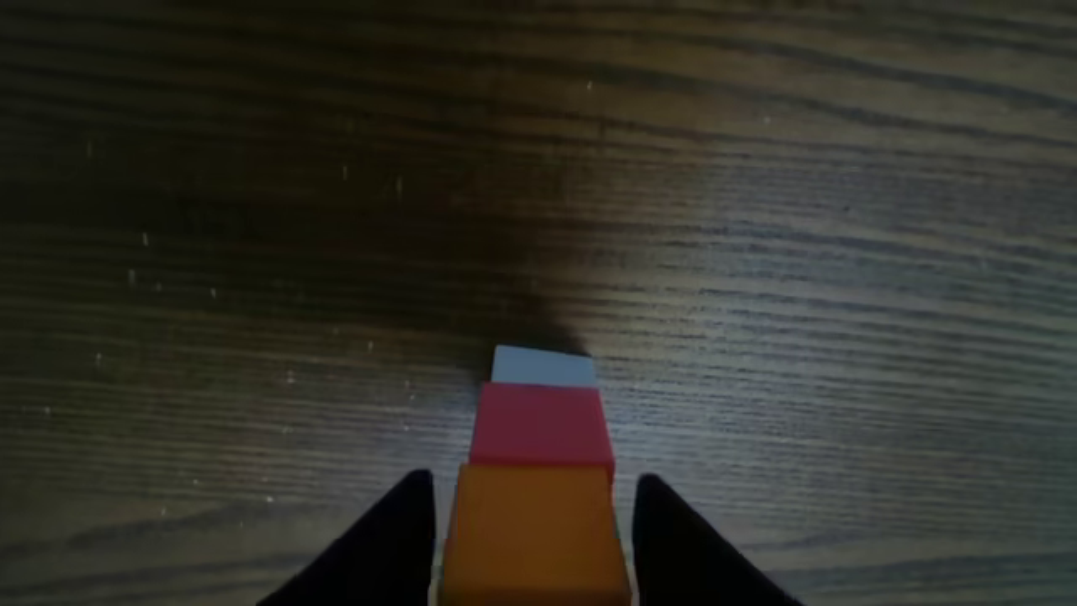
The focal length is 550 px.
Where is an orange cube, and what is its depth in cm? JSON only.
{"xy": [532, 546], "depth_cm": 7.6}
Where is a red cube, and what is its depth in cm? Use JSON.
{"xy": [541, 423], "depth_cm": 10.4}
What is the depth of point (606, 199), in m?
0.132
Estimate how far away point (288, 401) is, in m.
0.149
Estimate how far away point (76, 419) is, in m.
0.151
